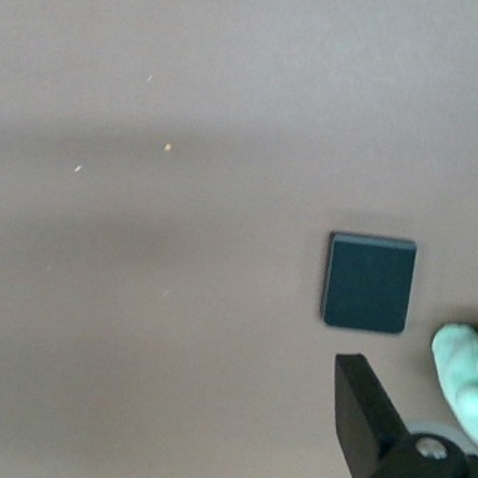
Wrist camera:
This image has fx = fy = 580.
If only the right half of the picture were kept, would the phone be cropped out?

no

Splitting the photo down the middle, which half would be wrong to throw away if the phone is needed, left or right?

right

